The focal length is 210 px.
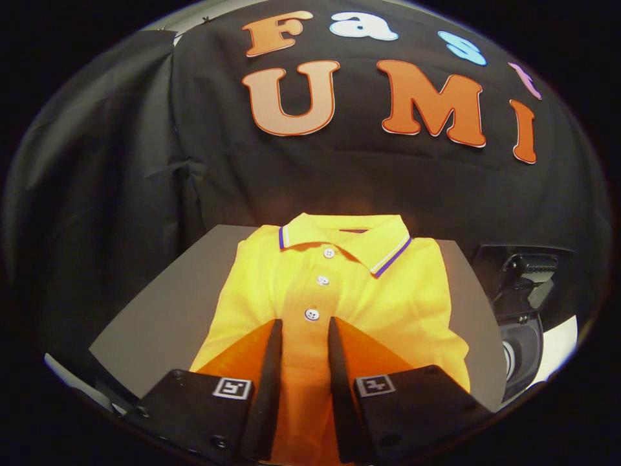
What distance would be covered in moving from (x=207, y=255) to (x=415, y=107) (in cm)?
70.4

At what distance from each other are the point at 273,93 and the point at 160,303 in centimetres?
69.7

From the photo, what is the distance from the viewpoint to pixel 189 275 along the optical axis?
245 mm

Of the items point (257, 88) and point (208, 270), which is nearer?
point (208, 270)

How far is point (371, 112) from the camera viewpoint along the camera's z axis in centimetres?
50.7

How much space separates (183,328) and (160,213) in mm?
542

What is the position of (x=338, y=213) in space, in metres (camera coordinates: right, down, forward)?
(0.099, -0.079, 0.726)

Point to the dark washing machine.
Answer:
[522,310]

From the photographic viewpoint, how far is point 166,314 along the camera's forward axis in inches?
6.92

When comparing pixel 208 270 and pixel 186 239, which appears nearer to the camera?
pixel 208 270

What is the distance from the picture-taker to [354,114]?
523 mm

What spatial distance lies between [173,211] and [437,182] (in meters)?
0.888

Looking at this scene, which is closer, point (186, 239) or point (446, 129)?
point (446, 129)

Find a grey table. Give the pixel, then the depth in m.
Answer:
(164,310), 0.180 m

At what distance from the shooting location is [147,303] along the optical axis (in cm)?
18.5

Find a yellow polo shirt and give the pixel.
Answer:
(351, 291)

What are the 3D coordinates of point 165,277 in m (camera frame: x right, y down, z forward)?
(-0.203, 0.072, 0.235)

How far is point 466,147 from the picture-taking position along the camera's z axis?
0.487 meters

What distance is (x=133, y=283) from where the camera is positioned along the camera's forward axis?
45.6 cm

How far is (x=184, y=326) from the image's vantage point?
6.49 inches
